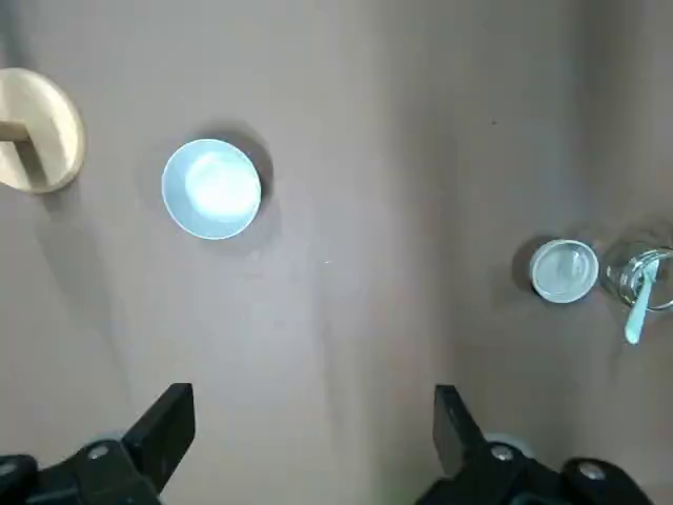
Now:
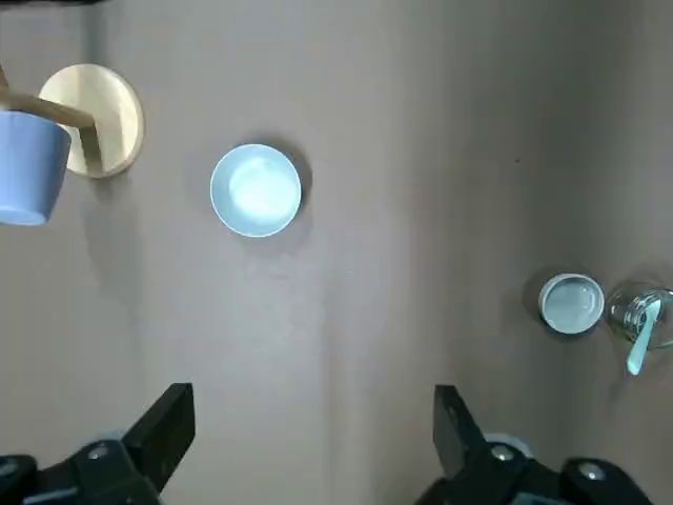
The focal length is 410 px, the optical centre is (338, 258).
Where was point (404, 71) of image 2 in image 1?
[357, 37]
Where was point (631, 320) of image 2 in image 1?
[628, 283]
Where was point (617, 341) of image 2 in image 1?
[615, 305]
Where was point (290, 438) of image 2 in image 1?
[286, 437]
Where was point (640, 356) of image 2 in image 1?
[640, 320]
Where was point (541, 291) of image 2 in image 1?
[531, 261]
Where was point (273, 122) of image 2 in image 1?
[222, 111]
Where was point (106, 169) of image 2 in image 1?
[52, 183]
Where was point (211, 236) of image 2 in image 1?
[174, 241]
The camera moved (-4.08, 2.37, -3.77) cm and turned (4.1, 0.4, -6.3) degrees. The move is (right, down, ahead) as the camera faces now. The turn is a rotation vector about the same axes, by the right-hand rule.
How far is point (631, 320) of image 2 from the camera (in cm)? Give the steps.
Match in image 1: (628, 283)
Lens distortion: small
Without the rotation = (628, 283) rotated by (-4.1, -0.4, 6.3) degrees = (620, 344)
Parallax in y = 344 - 320 = 24 px
Pixels from centre = 344 - 258 = 86 px
Depth = (focal length * move down - pixels from centre * move ahead) / parallax = (410 * 2.37 - 86 * (-3.77)) / 24 = (971.7 - (-324.22)) / 24 = 1295.92 / 24 = 54.0 cm
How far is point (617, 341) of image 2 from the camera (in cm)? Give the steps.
Match in image 1: (615, 305)
Lens distortion: small
Without the rotation = (615, 305) rotated by (-4.1, -0.4, 6.3) degrees = (606, 365)
Parallax in y = 365 - 341 = 24 px
Pixels from centre = 365 - 258 = 107 px
Depth = (focal length * move down - pixels from centre * move ahead) / parallax = (410 * 2.37 - 107 * (-3.77)) / 24 = (971.7 - (-403.39)) / 24 = 1375.09 / 24 = 57.3 cm
